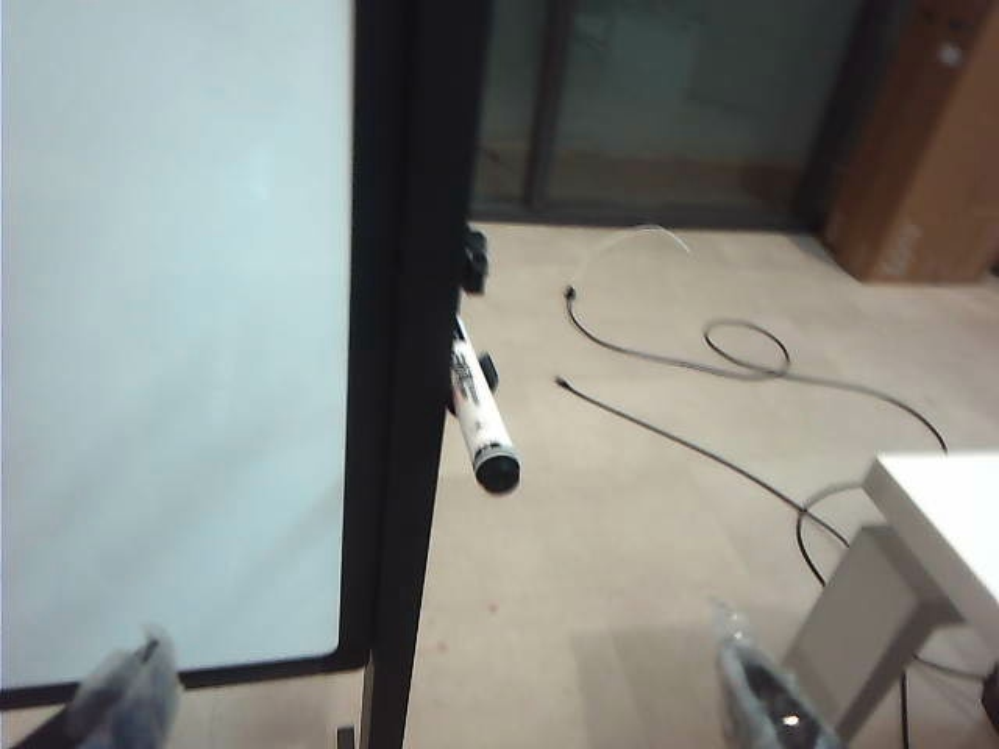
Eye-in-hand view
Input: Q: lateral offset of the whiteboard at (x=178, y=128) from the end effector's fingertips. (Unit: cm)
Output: 9 centimeters to the left
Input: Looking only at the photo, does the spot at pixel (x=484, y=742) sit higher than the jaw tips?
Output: no
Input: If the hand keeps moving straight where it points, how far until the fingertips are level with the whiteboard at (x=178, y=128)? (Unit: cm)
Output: 14 centimeters
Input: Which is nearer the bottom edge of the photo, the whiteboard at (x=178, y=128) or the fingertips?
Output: the fingertips
